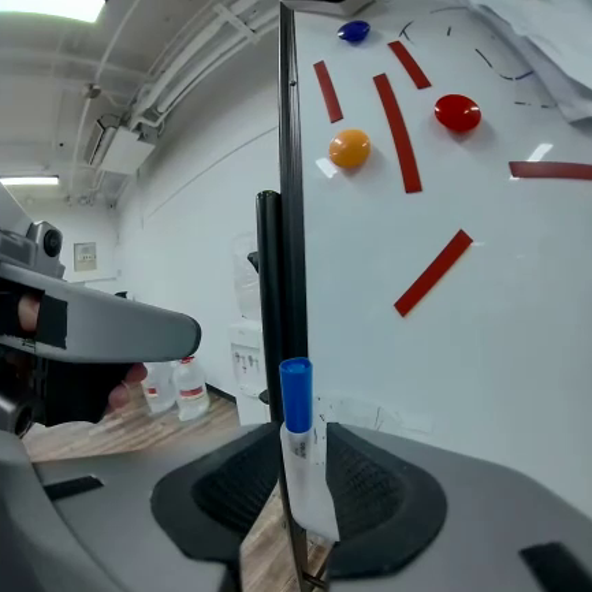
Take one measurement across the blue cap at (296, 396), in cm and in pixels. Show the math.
True size ~ 4.0 cm
Edges: (296, 358), (296, 432)
Size in the image = 432 - 358 = 74 px
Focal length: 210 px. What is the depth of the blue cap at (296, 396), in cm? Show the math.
Depth = focal length * true size / size in the image = 210 * 4.0 / 74 = 11.4 cm
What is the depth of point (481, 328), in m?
0.101
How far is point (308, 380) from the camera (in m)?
0.108
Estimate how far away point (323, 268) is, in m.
0.150
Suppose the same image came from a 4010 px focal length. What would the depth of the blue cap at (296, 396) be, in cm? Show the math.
Depth = focal length * true size / size in the image = 4010 * 4.0 / 74 = 216.8 cm
